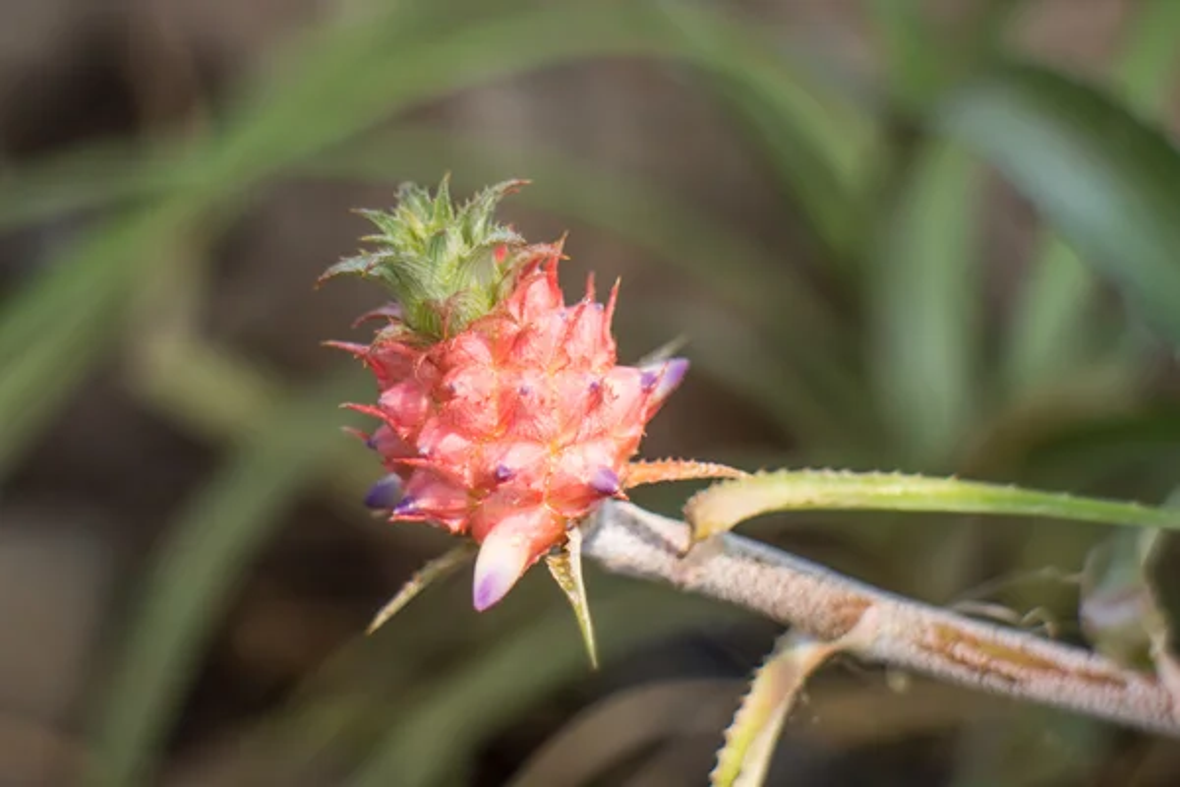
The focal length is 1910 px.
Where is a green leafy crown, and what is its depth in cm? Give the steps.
Pixel: (439, 256)
Opposite edges: (321, 280), (522, 239)
Span in pixels = sqrt((522 - 321)^2 + (280 - 239)^2) = 205 px
Physical span ≈ 3.0 cm
Distance from the camera = focal length * physical span / span in pixels = 1910 * 3.0 / 205 = 28.0 cm
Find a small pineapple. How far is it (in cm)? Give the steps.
Pixel: (498, 386)
Opposite edges: (412, 185), (565, 544)
Span in pixels = sqrt((565 - 412)^2 + (544 - 185)^2) = 390 px
Physical span ≈ 5.8 cm
Distance from the camera = focal length * physical span / span in pixels = 1910 * 5.8 / 390 = 28.4 cm
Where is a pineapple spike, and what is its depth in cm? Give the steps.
Pixel: (575, 587)
Opposite edges: (569, 530), (594, 667)
Span in pixels = sqrt((594 - 569)^2 + (667 - 530)^2) = 139 px
Physical span ≈ 2.1 cm
Distance from the camera = focal length * physical span / span in pixels = 1910 * 2.1 / 139 = 28.9 cm
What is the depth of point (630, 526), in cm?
30.2
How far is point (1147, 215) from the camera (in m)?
0.413
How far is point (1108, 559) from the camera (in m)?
0.360
